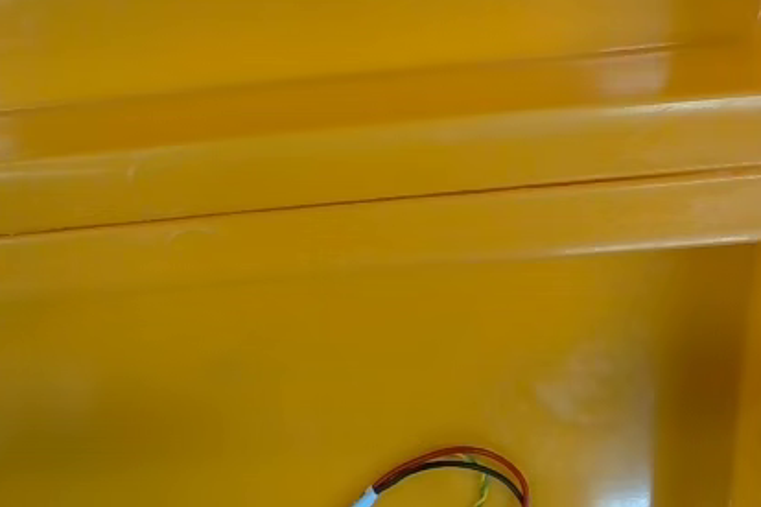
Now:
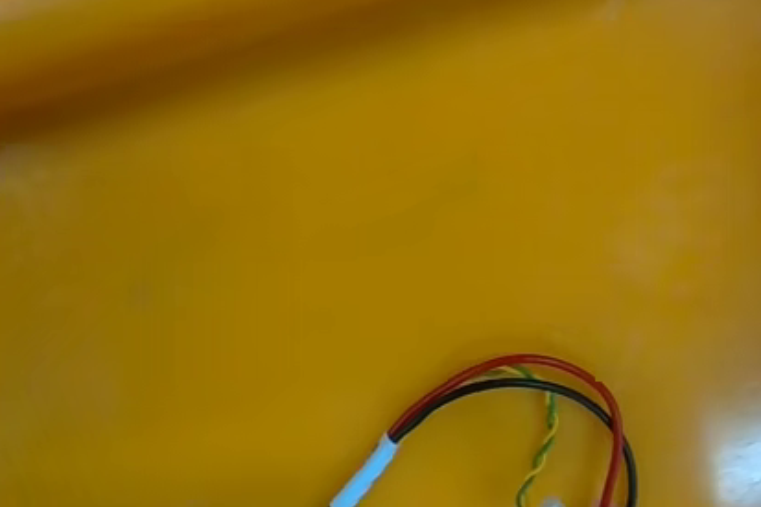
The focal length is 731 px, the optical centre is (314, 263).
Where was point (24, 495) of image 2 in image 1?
[99, 499]
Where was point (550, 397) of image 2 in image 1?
[484, 477]
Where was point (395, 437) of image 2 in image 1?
[377, 490]
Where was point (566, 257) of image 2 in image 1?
[509, 388]
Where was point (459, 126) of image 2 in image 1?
[455, 297]
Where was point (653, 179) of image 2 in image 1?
[572, 348]
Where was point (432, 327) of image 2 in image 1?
[414, 421]
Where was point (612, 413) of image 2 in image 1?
[524, 492]
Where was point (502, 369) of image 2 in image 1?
[457, 455]
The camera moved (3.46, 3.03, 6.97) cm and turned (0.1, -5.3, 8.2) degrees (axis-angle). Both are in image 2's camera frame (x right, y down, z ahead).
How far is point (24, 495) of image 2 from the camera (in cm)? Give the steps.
In image 1: (99, 499)
Lens distortion: small
With the camera's turn undone = (99, 499) rotated by (-0.1, 5.3, -8.2) degrees = (205, 519)
Disparity in x = 205 - 24 = 181 px
Pixels from centre = 205 - 314 = -109 px
Depth = (focal length * move right - pixels from centre * move ahead) / disparity = (731 * 3.46 - (-109) * 6.97) / 181 = (2529.26 - (-759.73)) / 181 = 3288.99 / 181 = 18.2 cm
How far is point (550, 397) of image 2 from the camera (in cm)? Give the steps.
In image 1: (484, 477)
Lens distortion: small
With the camera's turn undone = (484, 477) rotated by (-0.1, 5.3, -8.2) degrees = (587, 452)
Disparity in y = 452 - 397 = 55 px
Pixels from centre = 452 - 263 = 189 px
Depth = (focal length * move down - pixels from centre * move ahead) / disparity = (731 * 3.03 - 189 * 6.97) / 55 = (2214.93 - 1317.33) / 55 = 897.6 / 55 = 16.3 cm
